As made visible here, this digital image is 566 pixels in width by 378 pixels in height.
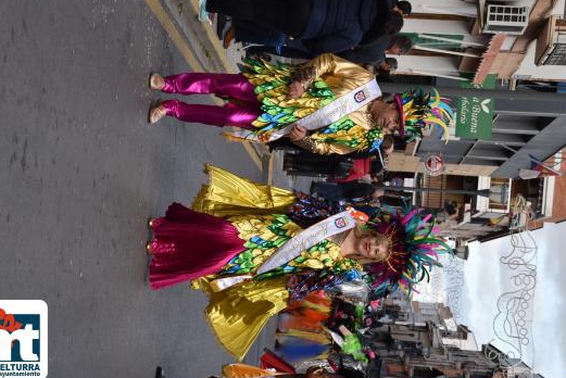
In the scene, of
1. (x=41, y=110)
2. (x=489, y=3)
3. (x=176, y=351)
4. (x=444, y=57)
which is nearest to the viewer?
(x=41, y=110)

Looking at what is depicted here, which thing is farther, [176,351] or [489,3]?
[489,3]

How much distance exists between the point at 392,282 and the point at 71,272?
326cm

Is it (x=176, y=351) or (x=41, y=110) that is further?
(x=176, y=351)

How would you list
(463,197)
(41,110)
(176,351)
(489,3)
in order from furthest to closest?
(463,197) > (489,3) > (176,351) > (41,110)

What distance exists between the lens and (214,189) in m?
6.21

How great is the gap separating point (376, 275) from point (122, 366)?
257 cm

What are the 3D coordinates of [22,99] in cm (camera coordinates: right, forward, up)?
(-152, 366, 52)

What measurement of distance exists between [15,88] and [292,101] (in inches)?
114

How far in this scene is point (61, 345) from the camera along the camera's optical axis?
165 inches

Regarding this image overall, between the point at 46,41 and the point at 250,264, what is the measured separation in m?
2.86

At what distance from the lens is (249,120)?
6.19 metres

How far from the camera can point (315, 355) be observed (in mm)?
15131

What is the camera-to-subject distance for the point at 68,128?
430 centimetres

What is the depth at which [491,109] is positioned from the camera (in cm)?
1044

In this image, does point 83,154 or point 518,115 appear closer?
point 83,154

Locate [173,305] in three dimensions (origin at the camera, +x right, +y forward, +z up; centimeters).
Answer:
(-122, 704, -130)

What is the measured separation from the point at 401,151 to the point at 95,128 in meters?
20.5

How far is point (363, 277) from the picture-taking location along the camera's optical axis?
20.4 ft

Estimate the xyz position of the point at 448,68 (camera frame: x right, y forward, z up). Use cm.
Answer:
(461, 1780, 335)

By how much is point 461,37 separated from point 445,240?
9866 mm

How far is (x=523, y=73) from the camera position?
16010mm

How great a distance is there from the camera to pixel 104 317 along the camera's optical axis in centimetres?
495
